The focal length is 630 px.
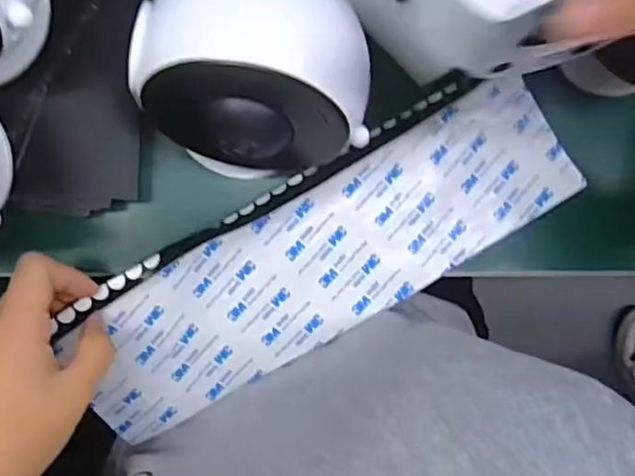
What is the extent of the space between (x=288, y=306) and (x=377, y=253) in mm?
64

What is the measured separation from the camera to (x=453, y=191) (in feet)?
1.296

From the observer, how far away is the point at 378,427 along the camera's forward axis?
269 mm

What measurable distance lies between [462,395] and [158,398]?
0.198 m

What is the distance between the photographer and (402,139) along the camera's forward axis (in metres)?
0.382

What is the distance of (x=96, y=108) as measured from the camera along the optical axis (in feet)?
1.113

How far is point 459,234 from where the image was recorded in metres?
0.395

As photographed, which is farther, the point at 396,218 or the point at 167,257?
the point at 396,218

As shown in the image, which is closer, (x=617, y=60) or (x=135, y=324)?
(x=135, y=324)

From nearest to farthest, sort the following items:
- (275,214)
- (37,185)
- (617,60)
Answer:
1. (37,185)
2. (275,214)
3. (617,60)

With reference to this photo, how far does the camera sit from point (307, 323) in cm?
38.7

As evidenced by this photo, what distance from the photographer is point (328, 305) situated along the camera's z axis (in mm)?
387

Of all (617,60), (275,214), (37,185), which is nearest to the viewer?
(37,185)

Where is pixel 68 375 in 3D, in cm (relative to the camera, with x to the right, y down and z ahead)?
(-11.9, 6.6, 29.6)

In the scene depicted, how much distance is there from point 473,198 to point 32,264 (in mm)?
258

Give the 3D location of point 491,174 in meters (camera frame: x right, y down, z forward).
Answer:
(0.109, -0.040, 0.399)

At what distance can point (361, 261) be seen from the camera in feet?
1.265

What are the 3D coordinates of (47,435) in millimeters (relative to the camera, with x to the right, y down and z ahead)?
(-127, 93, 289)

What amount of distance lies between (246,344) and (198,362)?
0.101ft

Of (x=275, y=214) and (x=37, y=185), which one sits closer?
(x=37, y=185)

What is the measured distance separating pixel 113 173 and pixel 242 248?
84 mm

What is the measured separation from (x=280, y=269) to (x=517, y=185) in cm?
15.9

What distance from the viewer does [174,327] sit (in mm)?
366
